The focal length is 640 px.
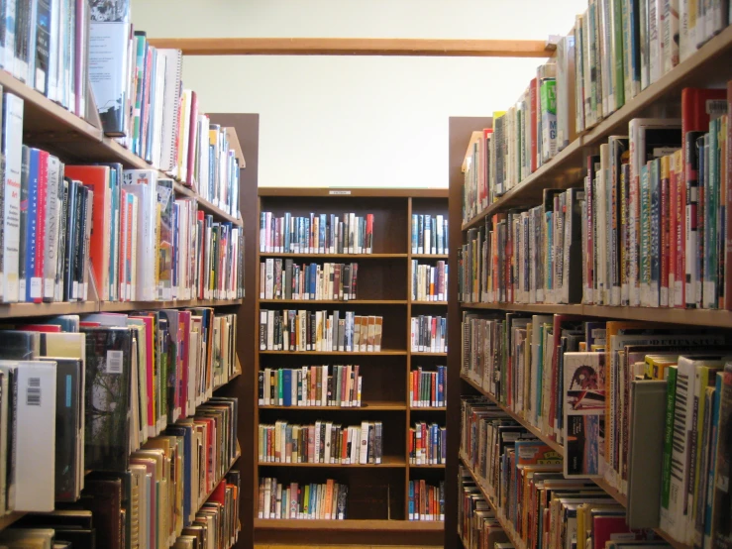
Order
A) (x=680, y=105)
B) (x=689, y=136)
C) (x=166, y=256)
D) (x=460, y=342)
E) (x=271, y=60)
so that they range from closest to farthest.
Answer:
(x=689, y=136) → (x=680, y=105) → (x=166, y=256) → (x=460, y=342) → (x=271, y=60)

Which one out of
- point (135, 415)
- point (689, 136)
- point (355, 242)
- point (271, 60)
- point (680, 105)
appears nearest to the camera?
point (689, 136)

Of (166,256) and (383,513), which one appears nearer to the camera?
(166,256)

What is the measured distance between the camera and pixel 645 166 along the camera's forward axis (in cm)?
114

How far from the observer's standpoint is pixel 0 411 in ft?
3.44

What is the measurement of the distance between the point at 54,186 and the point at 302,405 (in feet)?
10.3

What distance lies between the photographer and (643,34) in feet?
3.93

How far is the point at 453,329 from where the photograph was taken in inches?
137

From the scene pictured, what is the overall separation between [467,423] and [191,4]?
13.3 ft

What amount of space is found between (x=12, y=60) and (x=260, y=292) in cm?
321

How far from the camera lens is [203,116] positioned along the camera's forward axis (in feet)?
8.64

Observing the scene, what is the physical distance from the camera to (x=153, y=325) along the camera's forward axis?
1.78 metres

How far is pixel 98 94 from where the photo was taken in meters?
1.56

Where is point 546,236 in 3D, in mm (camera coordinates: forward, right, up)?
(1856, 527, 111)

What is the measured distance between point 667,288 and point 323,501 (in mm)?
3668

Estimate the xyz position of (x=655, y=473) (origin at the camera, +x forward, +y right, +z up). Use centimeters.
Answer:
(106, 48, -33)

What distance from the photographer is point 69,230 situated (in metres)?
1.37

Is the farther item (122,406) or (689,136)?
(122,406)

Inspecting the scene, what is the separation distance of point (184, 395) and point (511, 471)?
1.17m

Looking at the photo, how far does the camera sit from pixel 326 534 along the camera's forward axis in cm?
413

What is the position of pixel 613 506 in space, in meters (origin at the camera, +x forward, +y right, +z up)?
(1.50, 0.58, -0.55)

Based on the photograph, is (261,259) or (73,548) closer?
(73,548)

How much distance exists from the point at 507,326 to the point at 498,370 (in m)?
0.22
